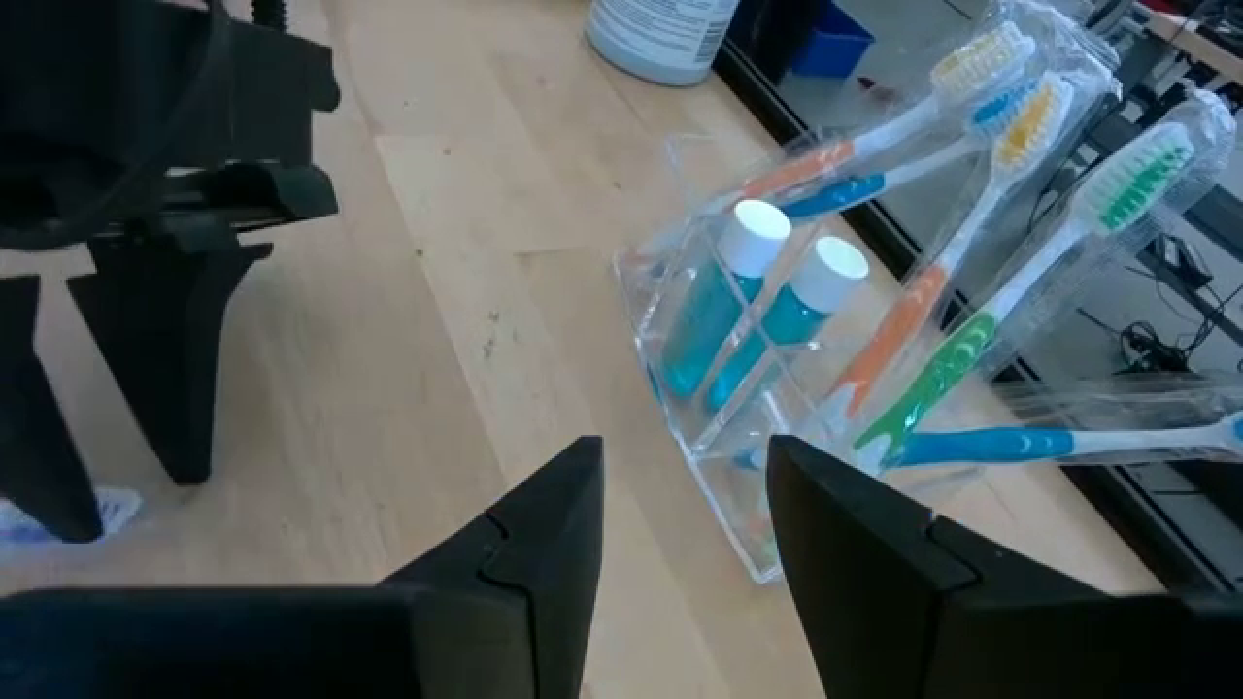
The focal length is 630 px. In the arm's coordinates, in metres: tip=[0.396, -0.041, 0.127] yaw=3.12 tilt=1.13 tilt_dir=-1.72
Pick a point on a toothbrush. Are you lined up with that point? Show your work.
Toothbrush: at (1129, 183)
Going straight down, the gripper lands at: (549, 674)
Gap right in the picture: about 0.115 m
Gap up in the picture: about 0.082 m
Picture right, in the arm's axes = (cos(yaw), sin(yaw)) = (cos(3.12), sin(3.12)) = (-1.000, 0.022)
Picture up, in the arm's axes = (-sin(yaw), cos(yaw)) = (-0.022, -1.000)
Move = gap right * picture right + gap up * picture up = 0.115 * (-1.000, 0.022) + 0.082 * (-0.022, -1.000) = (-0.117, -0.079) m
Target = tip + move = (0.396, -0.041) + (-0.117, -0.079) = (0.279, -0.120) m
Length of the move = sqrt((-0.117)^2 + (-0.079)^2) = 0.141 m
Lined up (within 0.02 m)? 0.141 >= 0.02, so no
